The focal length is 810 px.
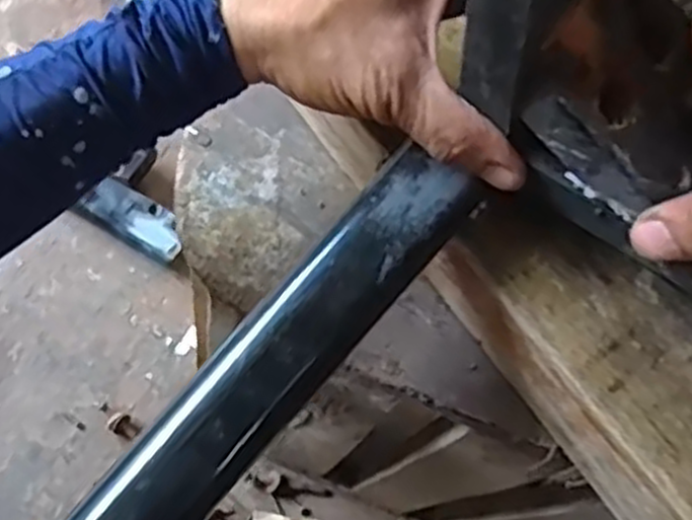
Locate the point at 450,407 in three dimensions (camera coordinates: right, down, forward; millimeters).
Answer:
(49, 71, 397)

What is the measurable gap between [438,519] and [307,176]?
45.6cm

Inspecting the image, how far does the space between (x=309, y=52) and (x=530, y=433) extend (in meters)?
0.209

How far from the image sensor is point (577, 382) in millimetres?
350

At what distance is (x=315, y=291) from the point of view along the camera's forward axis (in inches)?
12.52

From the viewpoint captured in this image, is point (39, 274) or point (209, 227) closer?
point (209, 227)

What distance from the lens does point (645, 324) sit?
36.3 centimetres

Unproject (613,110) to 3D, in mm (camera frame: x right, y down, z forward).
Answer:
(92, -52, 290)

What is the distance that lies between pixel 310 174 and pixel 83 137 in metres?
0.138

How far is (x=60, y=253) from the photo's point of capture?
845 millimetres

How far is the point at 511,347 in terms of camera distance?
1.231 feet

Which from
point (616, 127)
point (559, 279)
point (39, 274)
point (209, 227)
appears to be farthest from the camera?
point (39, 274)

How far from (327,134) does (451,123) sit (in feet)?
0.412

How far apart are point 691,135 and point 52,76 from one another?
0.784ft

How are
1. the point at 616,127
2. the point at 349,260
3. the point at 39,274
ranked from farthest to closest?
the point at 39,274 > the point at 349,260 > the point at 616,127

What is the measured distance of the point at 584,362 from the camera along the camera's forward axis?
1.156 feet

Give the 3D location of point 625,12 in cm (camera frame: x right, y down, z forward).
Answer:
(9.9, -8.8, 29.7)

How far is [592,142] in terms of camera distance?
0.946 ft

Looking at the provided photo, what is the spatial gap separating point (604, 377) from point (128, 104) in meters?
0.226

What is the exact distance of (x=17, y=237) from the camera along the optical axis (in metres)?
0.347

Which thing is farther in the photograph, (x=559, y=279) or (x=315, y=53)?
(x=559, y=279)

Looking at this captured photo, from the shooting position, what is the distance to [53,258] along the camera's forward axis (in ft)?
2.761
